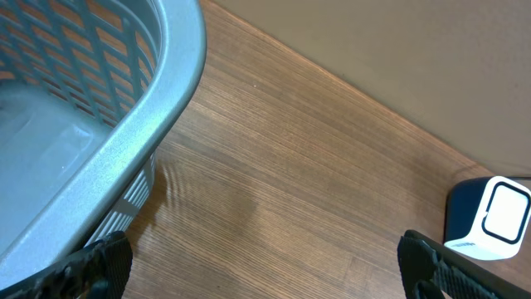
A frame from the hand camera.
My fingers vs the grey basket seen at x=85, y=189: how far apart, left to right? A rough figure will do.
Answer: Looks like 6 cm left.
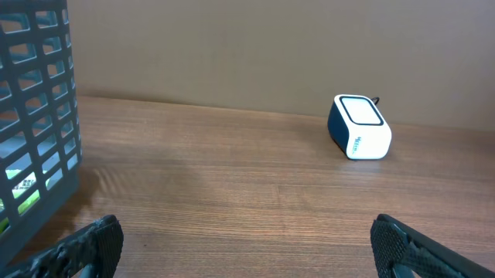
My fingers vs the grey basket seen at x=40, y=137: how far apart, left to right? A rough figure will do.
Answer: Looks like 21 cm left.
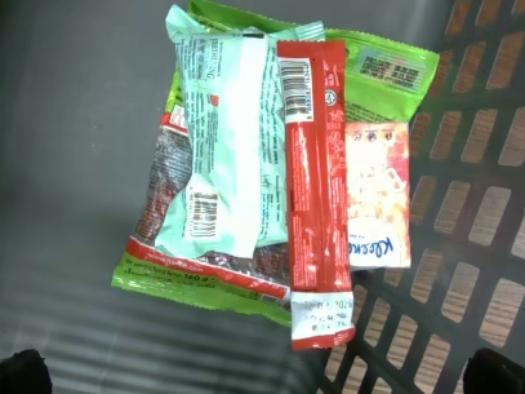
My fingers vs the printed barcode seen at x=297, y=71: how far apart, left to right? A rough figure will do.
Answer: Looks like 2 cm right.
